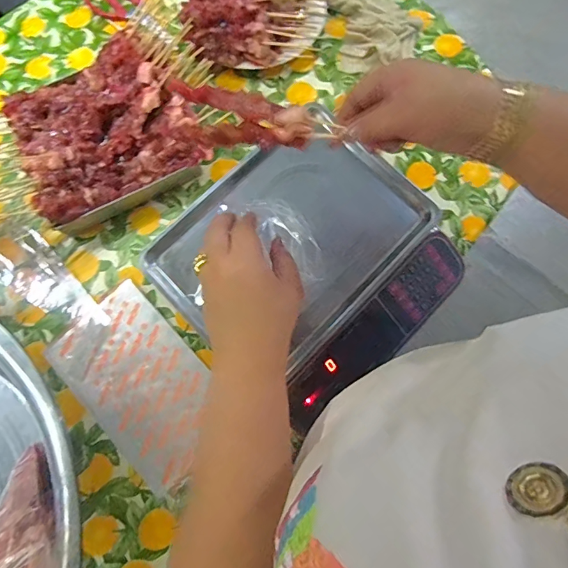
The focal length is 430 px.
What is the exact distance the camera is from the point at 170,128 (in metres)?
0.59

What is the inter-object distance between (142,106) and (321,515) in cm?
54.6

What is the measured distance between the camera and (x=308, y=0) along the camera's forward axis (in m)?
0.67

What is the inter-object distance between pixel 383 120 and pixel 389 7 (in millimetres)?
531

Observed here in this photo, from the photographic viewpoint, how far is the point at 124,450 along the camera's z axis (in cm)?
59.1

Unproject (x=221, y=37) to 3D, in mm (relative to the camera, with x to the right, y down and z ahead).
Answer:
(-99, -392, 630)

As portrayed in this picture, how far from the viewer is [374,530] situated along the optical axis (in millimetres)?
212

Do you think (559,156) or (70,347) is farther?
(70,347)

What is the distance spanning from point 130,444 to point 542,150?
57.3cm

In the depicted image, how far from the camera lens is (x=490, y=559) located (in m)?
0.18

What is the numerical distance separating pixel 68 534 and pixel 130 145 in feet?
1.55

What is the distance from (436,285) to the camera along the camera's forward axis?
0.59 meters

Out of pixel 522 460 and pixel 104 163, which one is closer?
pixel 522 460

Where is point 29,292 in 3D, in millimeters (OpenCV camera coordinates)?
(-374, 9, 628)

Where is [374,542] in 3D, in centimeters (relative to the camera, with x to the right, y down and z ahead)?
(4.1, 11.4, 20.8)

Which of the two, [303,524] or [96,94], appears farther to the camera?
[96,94]

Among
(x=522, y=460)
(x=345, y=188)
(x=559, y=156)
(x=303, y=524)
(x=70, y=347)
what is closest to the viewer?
(x=522, y=460)

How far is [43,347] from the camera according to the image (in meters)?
0.62

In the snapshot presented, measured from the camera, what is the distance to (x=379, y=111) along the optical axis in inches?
12.74

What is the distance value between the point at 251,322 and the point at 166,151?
35.7 cm

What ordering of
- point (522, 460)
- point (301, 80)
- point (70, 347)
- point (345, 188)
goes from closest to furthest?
point (522, 460)
point (345, 188)
point (70, 347)
point (301, 80)

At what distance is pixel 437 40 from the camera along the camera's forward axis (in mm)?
703

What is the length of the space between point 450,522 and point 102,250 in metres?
0.58
